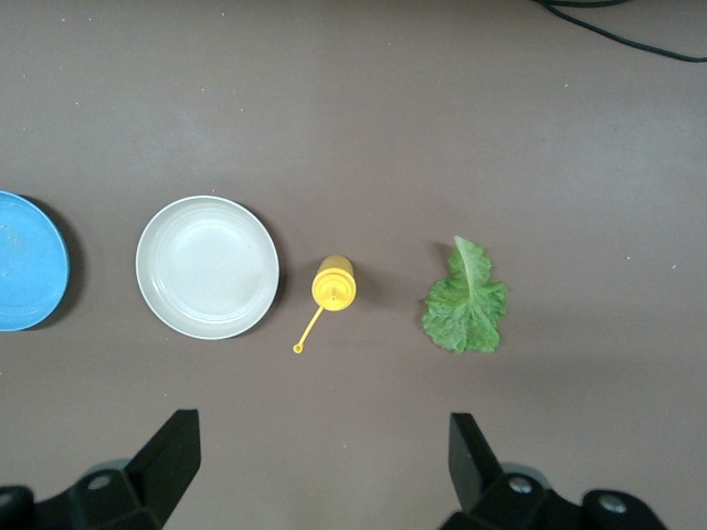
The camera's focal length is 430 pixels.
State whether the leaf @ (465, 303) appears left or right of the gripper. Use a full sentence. To grasp the leaf @ (465, 303), the jaws have to slide right.
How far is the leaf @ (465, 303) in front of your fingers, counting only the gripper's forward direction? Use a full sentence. Moving straight along its axis, the tool tip reaches the level of the leaf @ (465, 303) after 16.3 inches.
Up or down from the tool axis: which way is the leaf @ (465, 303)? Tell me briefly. The gripper should go down.
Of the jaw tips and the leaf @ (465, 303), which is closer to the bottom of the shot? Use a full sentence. The jaw tips are closer to the bottom edge than the leaf @ (465, 303).
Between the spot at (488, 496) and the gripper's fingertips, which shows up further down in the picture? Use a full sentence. In the picture, the spot at (488, 496) appears further down.
